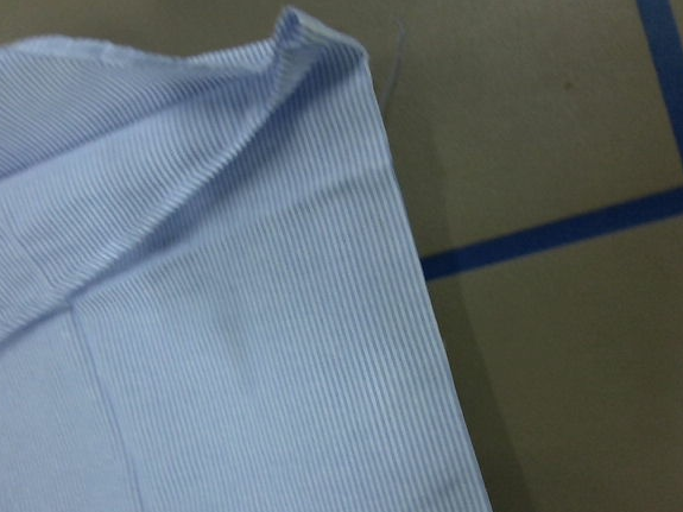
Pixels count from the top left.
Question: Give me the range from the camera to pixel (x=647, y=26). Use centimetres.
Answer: 19.0 cm.

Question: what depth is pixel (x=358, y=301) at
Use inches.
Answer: 8.7 in.

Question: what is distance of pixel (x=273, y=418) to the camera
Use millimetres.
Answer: 232 mm.

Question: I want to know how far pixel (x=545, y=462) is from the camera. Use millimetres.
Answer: 207 mm.

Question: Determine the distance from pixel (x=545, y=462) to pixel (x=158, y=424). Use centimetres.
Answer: 16.6 cm.

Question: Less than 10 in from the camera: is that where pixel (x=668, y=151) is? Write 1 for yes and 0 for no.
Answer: 1

